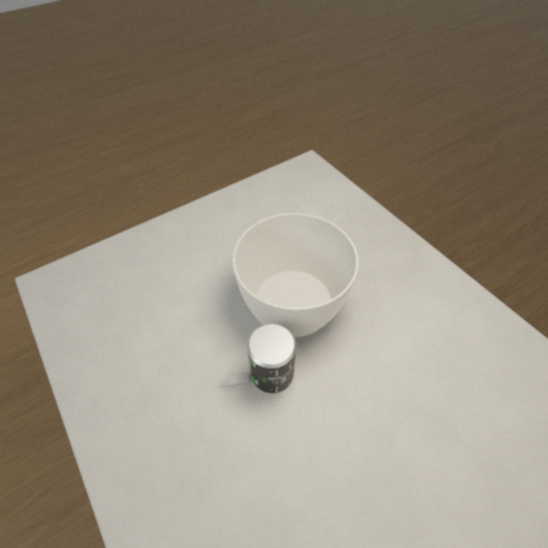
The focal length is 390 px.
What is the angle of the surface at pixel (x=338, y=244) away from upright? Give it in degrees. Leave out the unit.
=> 5
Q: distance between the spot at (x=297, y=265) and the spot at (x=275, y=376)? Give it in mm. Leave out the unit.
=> 269
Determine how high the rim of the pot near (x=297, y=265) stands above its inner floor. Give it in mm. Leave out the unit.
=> 134
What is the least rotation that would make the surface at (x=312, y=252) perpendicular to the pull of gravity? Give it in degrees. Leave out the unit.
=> 76
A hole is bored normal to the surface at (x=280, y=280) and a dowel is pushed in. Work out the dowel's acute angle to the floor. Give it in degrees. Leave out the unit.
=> 90
